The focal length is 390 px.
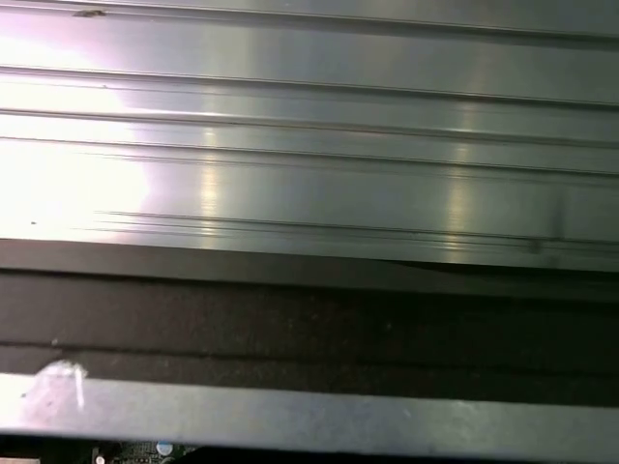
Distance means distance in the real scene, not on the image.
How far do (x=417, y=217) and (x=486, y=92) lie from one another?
0.267 ft

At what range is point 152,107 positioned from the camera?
0.728 feet

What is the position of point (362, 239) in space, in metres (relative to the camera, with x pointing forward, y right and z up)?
(0.238, 0.033, -0.001)

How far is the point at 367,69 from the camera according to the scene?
0.219 m

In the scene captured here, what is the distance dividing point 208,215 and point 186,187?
0.021m

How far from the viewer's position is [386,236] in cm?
23.7

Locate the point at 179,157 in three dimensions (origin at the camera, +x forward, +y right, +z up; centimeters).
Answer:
(22.8, -7.7, 4.8)

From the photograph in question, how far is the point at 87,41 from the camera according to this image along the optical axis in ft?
0.711

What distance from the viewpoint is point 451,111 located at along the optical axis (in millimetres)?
221

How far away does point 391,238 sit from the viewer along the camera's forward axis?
9.34 inches

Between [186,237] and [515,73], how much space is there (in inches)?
8.50

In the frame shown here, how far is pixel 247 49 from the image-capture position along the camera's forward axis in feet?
0.714

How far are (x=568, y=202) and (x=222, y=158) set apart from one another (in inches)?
8.25

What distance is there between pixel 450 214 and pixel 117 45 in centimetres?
21.9

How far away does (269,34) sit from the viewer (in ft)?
0.711

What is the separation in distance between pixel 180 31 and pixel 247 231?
4.75 inches

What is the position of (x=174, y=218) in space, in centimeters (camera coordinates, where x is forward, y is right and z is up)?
(23.2, -8.1, 1.1)

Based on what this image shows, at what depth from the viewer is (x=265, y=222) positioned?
0.234m
